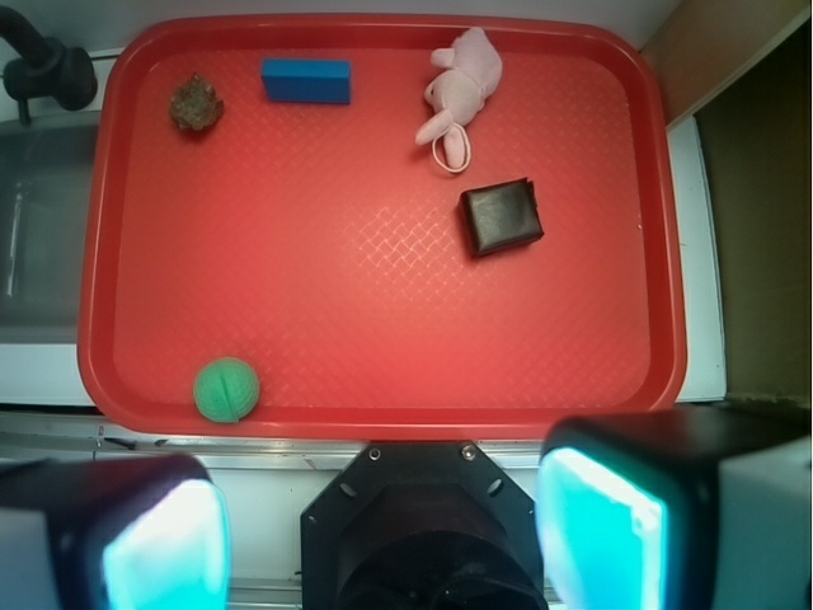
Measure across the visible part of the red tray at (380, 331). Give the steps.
Real span ≈ 44.4 cm
Edges: (88, 228), (676, 228)
Span in pixels = 676 - 88 = 588 px
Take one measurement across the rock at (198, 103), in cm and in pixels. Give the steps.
Real span ≈ 4.0 cm
Edges: (173, 120), (216, 92)
Span in pixels = sqrt((216 - 173)^2 + (120 - 92)^2) = 51 px
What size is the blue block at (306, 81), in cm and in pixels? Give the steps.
Real span ≈ 6.5 cm
Edges: (263, 80), (349, 82)
Span in pixels = sqrt((349 - 263)^2 + (82 - 80)^2) = 86 px
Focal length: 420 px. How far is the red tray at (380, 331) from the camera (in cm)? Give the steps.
Distance = focal length * real span / span in pixels = 420 * 44.4 / 588 = 31.7 cm
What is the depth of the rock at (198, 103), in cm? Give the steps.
Distance = focal length * real span / span in pixels = 420 * 4.0 / 51 = 32.9 cm
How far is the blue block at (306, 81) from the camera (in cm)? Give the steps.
Distance = focal length * real span / span in pixels = 420 * 6.5 / 86 = 31.7 cm
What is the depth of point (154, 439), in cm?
30.9
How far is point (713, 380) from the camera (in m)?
0.318
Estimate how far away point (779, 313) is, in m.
0.266
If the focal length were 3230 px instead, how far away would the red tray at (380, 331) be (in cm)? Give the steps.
Distance = focal length * real span / span in pixels = 3230 * 44.4 / 588 = 243.9 cm
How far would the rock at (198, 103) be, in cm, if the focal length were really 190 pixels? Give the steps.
Distance = focal length * real span / span in pixels = 190 * 4.0 / 51 = 14.9 cm
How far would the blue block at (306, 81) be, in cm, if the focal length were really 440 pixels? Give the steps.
Distance = focal length * real span / span in pixels = 440 * 6.5 / 86 = 33.3 cm
